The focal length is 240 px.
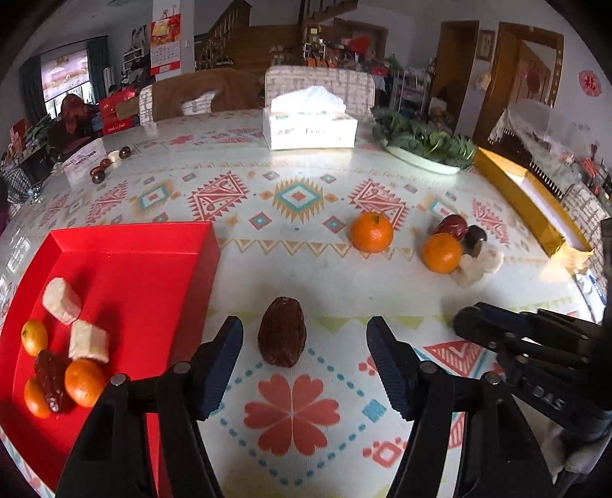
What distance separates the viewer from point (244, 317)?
6.13 inches

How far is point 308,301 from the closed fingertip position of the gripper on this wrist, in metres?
0.04

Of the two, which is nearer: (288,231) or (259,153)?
(288,231)

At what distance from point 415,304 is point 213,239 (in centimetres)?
16.6

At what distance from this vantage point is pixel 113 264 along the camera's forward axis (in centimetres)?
17.0

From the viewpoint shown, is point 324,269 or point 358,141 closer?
point 324,269

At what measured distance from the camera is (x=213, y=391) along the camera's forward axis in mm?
76

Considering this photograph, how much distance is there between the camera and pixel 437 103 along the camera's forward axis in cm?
267.4

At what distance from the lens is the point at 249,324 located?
15.2 centimetres

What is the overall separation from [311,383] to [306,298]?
0.06 meters

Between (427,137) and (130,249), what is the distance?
0.45m

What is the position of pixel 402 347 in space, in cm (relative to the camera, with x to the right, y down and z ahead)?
(3.9, 3.6, 8.4)

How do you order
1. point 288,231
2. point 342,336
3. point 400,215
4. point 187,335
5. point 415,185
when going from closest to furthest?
point 187,335
point 342,336
point 288,231
point 400,215
point 415,185

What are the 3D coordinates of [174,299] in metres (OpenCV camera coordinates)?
(-0.098, 0.031, 0.156)

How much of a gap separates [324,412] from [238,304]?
94mm

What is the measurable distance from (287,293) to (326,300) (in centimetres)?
2.9

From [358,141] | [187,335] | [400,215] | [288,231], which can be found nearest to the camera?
[187,335]

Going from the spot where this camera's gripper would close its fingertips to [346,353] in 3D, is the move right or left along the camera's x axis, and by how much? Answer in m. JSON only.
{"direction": "right", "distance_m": 0.027}

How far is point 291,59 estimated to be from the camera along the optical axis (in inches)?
94.81

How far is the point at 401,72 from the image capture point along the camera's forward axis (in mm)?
2659

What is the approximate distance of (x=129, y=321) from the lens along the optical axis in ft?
0.45

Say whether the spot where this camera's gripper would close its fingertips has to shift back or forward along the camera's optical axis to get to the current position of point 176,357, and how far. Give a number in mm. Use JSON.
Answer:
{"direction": "back", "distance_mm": 28}

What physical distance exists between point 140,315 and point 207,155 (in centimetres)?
27.6

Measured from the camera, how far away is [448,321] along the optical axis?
0.16 metres

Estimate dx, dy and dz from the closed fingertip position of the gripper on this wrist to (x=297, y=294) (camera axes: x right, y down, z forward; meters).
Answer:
(-0.006, -0.008, 0.040)

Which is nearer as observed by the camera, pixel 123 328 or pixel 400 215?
pixel 123 328

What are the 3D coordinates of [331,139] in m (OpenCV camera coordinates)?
(0.041, -0.187, 0.336)
